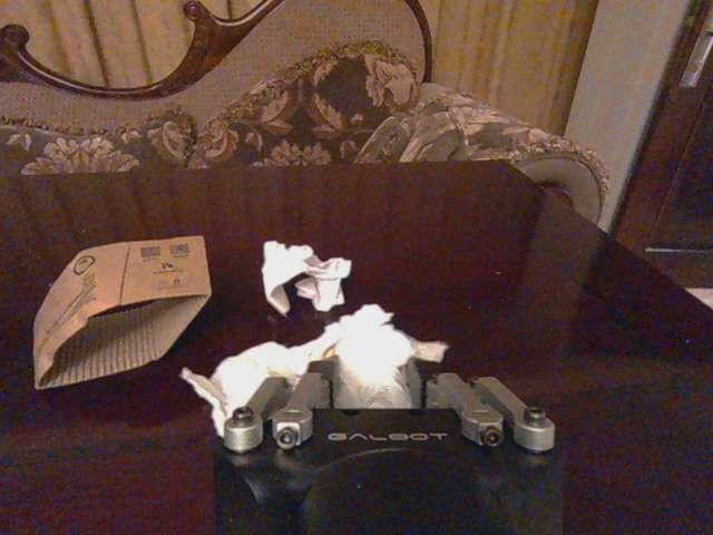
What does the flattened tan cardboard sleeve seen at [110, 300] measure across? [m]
The true width of the flattened tan cardboard sleeve seen at [110, 300] is 0.071 meters.
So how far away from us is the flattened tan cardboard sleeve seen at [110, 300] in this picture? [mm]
The flattened tan cardboard sleeve seen at [110, 300] lies at roughly 208 millimeters from the camera.
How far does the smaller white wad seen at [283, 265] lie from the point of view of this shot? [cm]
From the lens, the smaller white wad seen at [283, 265] is about 27.3 centimeters away.
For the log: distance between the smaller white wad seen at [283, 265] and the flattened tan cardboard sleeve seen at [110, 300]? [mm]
The direct distance between the smaller white wad seen at [283, 265] and the flattened tan cardboard sleeve seen at [110, 300] works out to 99 millimeters.
